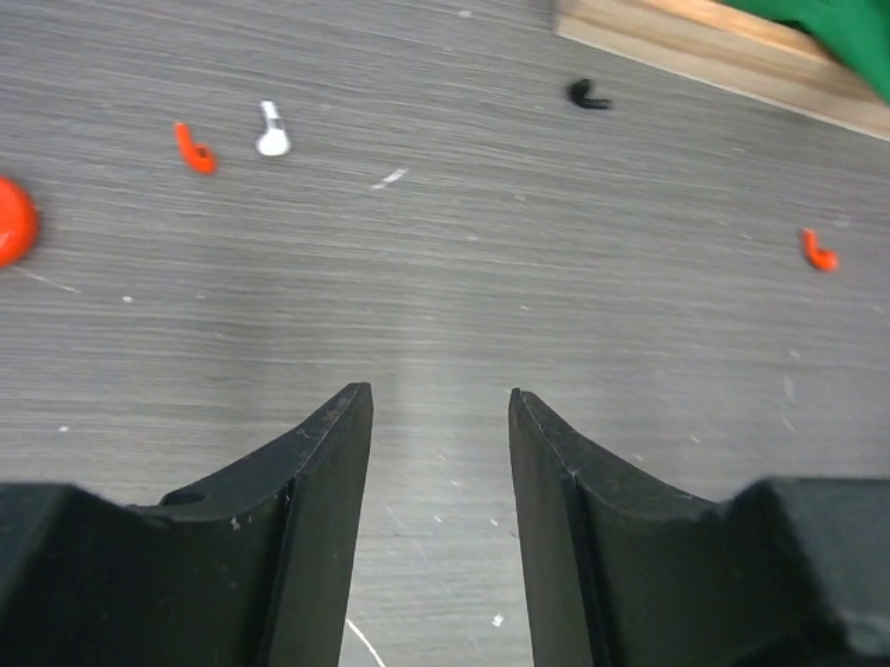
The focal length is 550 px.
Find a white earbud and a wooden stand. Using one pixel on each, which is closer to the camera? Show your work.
White earbud: pixel (273, 145), depth ≈ 30.4 cm
Wooden stand: pixel (702, 40), depth ≈ 34.2 cm
Depths: 30.4 < 34.2
Closer to the camera: white earbud
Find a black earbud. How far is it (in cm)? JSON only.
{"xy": [581, 86], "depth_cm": 34.7}
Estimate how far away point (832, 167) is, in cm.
40.6
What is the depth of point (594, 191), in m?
0.357
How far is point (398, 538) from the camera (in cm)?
31.0
